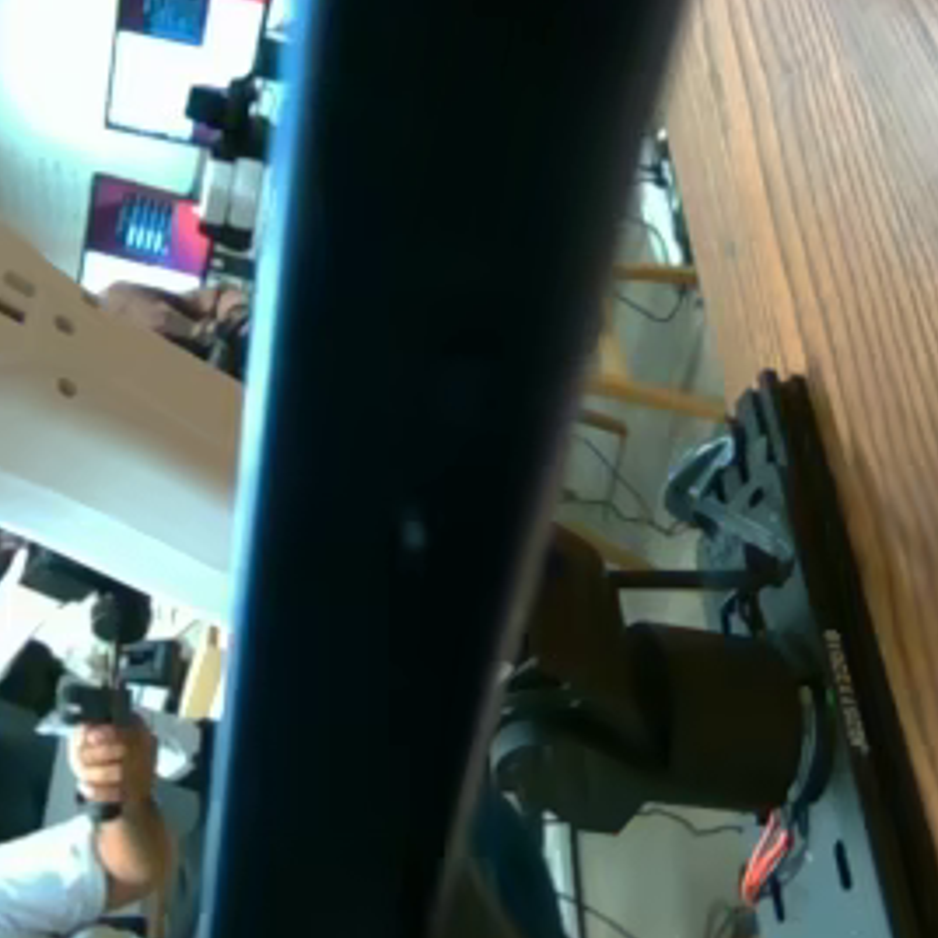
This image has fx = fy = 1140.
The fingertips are 245 mm off the table.
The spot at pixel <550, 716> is 135 mm above the table.
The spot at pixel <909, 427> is 0 mm above the table.
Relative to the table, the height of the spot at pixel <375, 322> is 263 mm.
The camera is 269 mm above the table.
